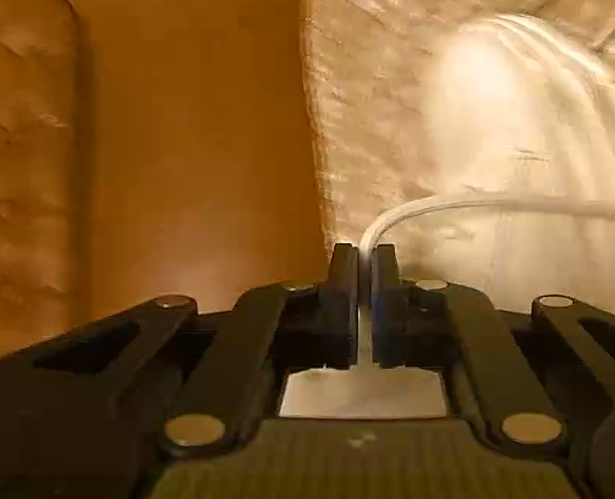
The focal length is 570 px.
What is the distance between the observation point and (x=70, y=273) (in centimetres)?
56.5

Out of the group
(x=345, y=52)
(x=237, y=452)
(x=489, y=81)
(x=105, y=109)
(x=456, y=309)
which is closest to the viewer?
(x=237, y=452)

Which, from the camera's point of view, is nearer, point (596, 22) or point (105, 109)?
point (596, 22)

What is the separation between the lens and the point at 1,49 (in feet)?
2.00

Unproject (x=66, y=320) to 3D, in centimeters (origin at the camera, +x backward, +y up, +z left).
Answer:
(-55.4, -8.0, 24.8)

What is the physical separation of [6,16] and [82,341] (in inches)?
27.79

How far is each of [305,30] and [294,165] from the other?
0.15 m

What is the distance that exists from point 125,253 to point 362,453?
53.6 cm

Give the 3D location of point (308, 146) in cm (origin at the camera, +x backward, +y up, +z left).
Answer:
(-54.7, 9.9, -0.1)

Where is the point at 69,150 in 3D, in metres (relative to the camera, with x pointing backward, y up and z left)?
(-0.588, 0.099, 0.264)

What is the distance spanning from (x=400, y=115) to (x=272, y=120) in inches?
7.19

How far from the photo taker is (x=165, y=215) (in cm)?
55.4

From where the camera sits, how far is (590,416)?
66 millimetres

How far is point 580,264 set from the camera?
7.45 inches

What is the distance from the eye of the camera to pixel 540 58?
0.705 ft

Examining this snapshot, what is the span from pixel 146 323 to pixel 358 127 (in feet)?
1.35

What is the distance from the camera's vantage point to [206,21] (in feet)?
1.90

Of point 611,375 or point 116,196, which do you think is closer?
point 611,375

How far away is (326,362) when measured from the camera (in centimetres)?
9.9

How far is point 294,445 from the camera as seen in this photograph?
6.1 centimetres

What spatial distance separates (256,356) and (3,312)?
1.919 ft

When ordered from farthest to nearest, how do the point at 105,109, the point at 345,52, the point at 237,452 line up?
the point at 105,109 → the point at 345,52 → the point at 237,452

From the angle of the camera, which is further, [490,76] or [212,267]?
[212,267]
